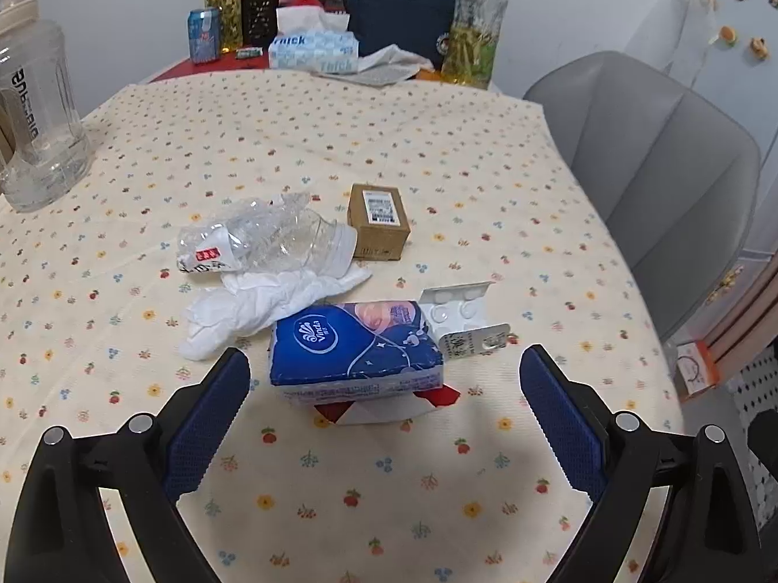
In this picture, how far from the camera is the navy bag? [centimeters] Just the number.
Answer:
51.7
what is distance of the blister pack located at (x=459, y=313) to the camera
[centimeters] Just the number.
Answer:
19.4
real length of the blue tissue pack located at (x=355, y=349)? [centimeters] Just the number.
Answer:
7.1
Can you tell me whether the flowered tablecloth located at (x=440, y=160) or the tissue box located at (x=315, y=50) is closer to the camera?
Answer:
flowered tablecloth
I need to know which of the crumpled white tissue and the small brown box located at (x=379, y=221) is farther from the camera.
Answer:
small brown box
